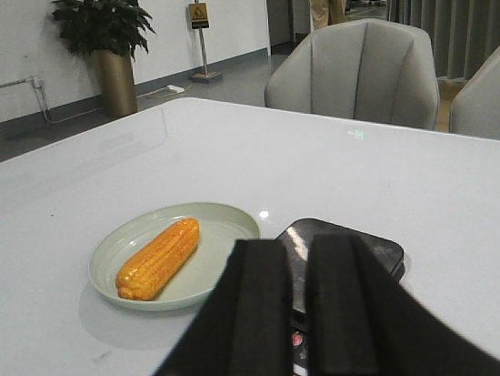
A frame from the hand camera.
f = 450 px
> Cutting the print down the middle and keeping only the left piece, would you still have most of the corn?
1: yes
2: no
1
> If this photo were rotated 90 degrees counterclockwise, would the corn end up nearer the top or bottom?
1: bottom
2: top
1
